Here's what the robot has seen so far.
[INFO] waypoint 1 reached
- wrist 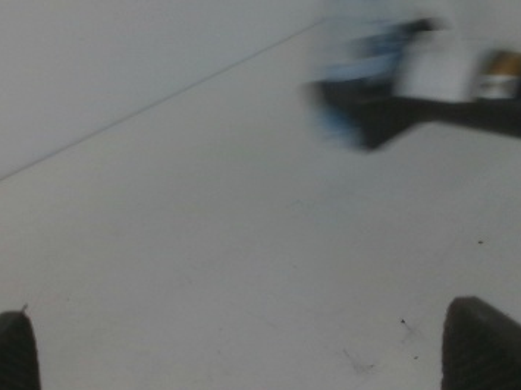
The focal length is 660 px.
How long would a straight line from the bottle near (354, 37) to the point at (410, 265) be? about 18.9 centimeters
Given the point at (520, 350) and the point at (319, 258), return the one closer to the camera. the point at (520, 350)
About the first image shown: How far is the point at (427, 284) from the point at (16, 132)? about 40.4 centimeters
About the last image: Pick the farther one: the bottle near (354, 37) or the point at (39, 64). the point at (39, 64)
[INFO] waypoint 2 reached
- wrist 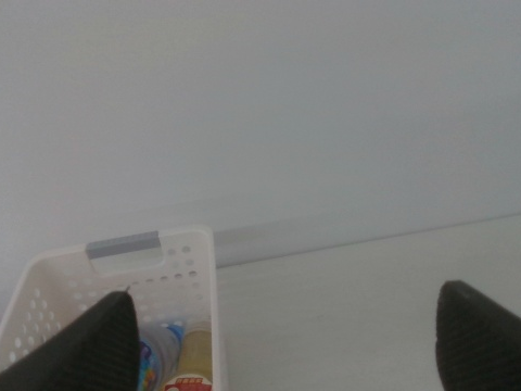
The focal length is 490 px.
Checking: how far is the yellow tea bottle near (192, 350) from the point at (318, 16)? about 36.3 centimeters
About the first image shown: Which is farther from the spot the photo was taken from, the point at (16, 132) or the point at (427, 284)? the point at (16, 132)
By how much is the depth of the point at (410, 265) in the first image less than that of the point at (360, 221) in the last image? 10.4 centimeters
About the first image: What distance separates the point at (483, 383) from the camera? about 10.5 centimeters
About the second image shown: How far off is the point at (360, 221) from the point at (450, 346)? about 54.5 centimeters
